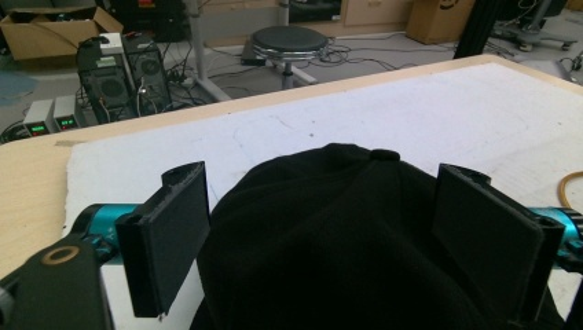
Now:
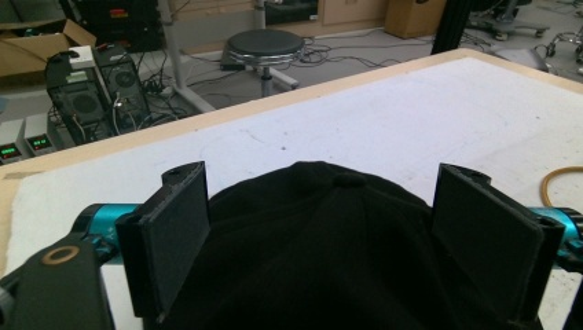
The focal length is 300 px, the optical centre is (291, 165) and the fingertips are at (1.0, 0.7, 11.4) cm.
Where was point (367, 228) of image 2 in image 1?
[402, 194]
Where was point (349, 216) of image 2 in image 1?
[387, 183]
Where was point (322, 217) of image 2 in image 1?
[362, 182]
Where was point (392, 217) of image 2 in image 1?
[424, 186]
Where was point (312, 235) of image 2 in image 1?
[355, 195]
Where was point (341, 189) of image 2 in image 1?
[378, 161]
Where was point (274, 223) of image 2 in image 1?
[317, 187]
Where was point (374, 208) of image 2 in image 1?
[408, 178]
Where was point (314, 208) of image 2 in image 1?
[353, 176]
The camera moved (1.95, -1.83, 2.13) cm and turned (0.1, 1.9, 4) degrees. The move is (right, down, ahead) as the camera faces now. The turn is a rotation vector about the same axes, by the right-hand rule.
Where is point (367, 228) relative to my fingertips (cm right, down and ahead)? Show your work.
In image 1: (402, 194)
Lens distortion: small
Without the rotation = (402, 194) rotated by (-0.1, -1.9, -4) degrees = (393, 187)
Shift in y = 187 - 228 = -41 px
Pixels from centre = 187 - 165 = 22 px
Depth = (focal length × move down - pixels from centre × move ahead) / shift = (300 × (-1.83) - 22 × 2.13) / (-41) = (-549 - 46.86) / (-41) = -595.86 / (-41) = 14.5 cm
Right of the camera = (x - centre x) × depth / focal length = (367 - 291) × 14.5 / 300 = 3.7 cm
Down from the camera = (y - centre y) × depth / focal length = (228 - 165) × 14.5 / 300 = 3.0 cm
Offset = (right, down, depth) - fingertips = (3.7, 3.0, 14.5) - (1.0, 0.7, 11.4) = (2.7, 2.3, 3.1) cm
Between the fingers? no
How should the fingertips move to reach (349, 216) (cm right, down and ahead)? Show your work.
In image 1: (387, 183)
Lens distortion: small
Without the rotation = (387, 183) rotated by (-0.1, -1.9, -4) degrees = (377, 177)
Shift in y = 177 - 216 = -39 px
Pixels from centre = 177 - 165 = 12 px
Depth = (focal length × move down - pixels from centre × move ahead) / shift = (300 × (-1.83) - 12 × 2.13) / (-39) = (-549 - 25.56) / (-39) = -574.56 / (-39) = 14.7 cm
Right of the camera = (x - centre x) × depth / focal length = (349 - 291) × 14.7 / 300 = 2.8 cm
Down from the camera = (y - centre y) × depth / focal length = (216 - 165) × 14.7 / 300 = 2.5 cm
Offset = (right, down, depth) - fingertips = (2.8, 2.5, 14.7) - (1.0, 0.7, 11.4) = (1.8, 1.8, 3.3) cm
Between the fingers? no
